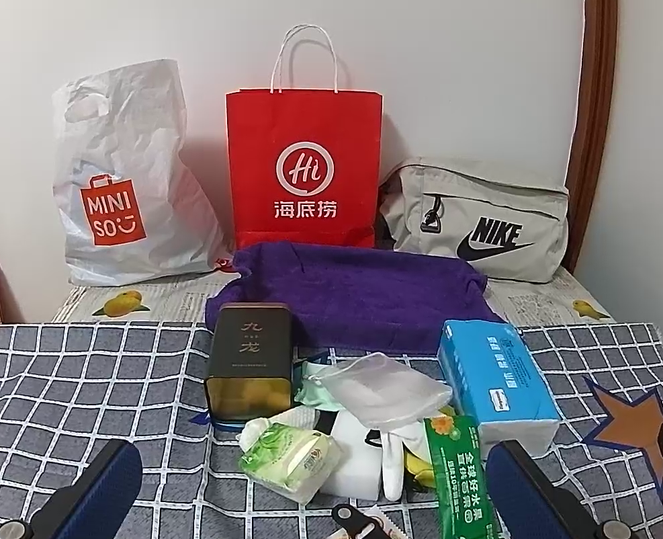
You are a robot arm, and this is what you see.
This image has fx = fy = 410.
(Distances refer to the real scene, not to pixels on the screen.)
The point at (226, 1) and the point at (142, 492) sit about seventy-one centimetres from each other.
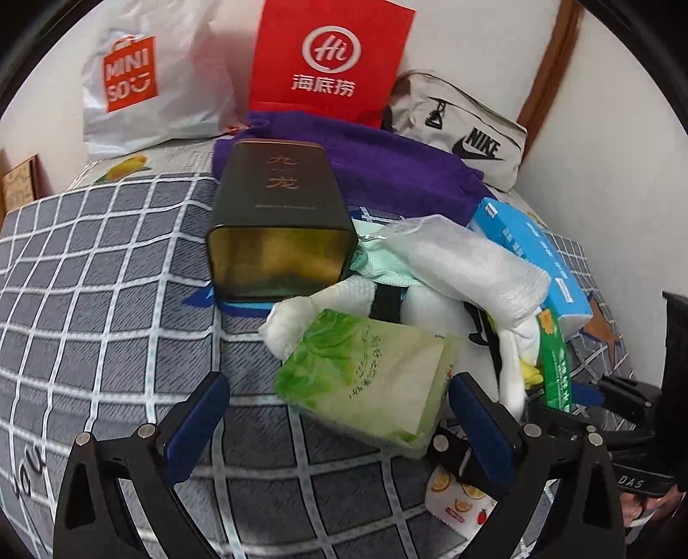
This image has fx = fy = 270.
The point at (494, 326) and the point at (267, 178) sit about sixteen centimetres from each other.
